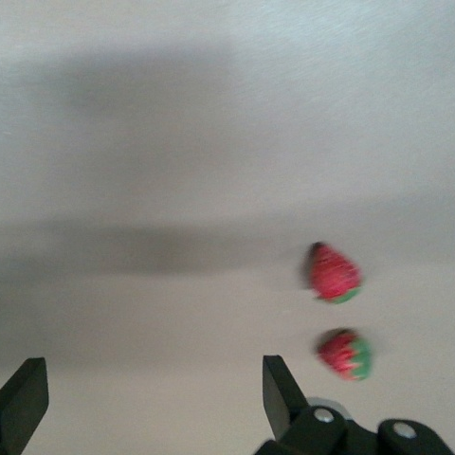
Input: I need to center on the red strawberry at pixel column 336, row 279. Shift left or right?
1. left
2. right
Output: 2.
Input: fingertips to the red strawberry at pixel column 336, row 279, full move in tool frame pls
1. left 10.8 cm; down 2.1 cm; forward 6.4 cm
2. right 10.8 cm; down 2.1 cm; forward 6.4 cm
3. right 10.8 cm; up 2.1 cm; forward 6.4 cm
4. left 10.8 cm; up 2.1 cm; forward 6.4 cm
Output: 3.
